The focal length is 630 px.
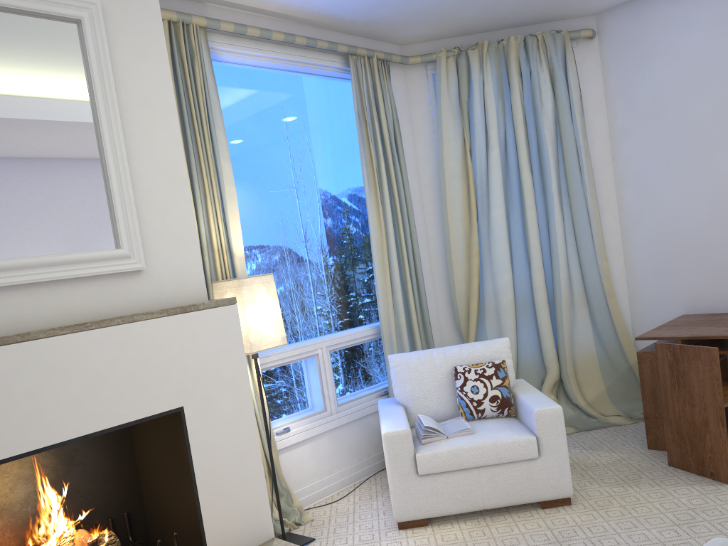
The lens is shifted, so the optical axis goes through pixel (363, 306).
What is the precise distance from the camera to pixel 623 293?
4038 millimetres

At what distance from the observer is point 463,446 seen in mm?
2744

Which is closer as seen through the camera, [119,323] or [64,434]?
[64,434]

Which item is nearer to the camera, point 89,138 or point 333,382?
point 89,138

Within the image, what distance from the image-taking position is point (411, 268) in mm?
3763

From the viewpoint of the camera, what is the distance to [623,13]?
380 centimetres

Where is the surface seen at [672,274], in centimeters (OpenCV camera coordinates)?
(188, -20, 383)

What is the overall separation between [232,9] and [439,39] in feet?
4.72

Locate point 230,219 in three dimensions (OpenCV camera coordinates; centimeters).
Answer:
(-61, -40, 289)

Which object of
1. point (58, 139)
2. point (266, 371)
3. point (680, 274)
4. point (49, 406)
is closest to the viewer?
point (49, 406)

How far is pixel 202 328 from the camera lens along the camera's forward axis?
2313 mm

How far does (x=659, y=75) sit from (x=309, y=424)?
286cm

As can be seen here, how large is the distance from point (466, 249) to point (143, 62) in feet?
7.41

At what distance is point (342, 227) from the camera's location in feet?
11.9

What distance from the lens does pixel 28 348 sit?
189cm

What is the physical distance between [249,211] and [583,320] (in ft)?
7.20

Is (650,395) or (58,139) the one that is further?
(650,395)

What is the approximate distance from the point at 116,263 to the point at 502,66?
2.75 meters

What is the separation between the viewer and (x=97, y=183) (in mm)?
2157

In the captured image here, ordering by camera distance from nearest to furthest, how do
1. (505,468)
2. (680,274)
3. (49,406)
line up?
(49,406) → (505,468) → (680,274)

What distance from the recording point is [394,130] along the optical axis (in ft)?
12.4

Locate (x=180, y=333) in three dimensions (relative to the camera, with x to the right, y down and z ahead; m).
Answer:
(-0.65, 0.10, 2.25)

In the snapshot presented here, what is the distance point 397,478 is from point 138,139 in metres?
1.73
